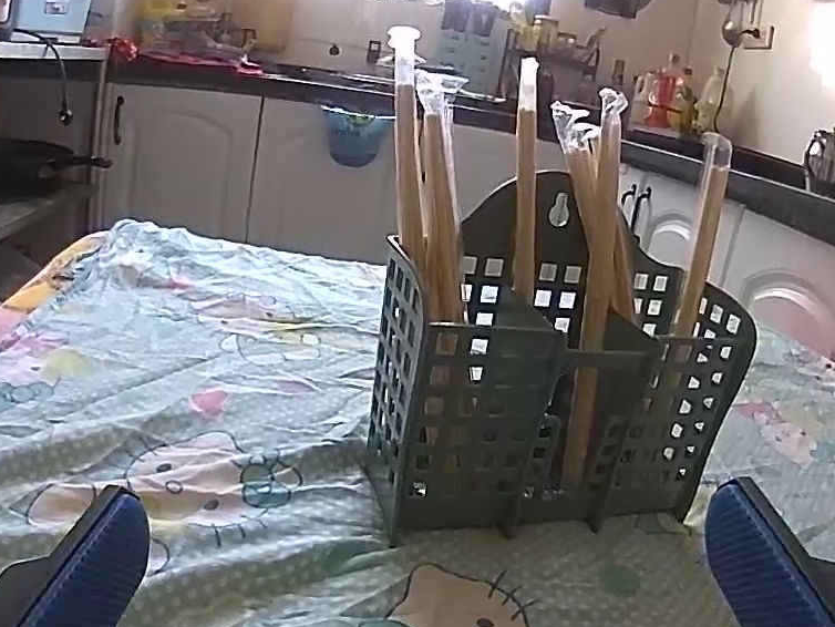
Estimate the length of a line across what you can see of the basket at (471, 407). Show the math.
Actual size ≈ 17.6 cm
Edge pixels: (545, 172), (568, 519)
Size in the image = √((568 − 545)² + (519 − 172)²) = 348 px
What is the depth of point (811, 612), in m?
0.073
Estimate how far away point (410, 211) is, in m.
0.301
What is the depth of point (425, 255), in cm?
30.7
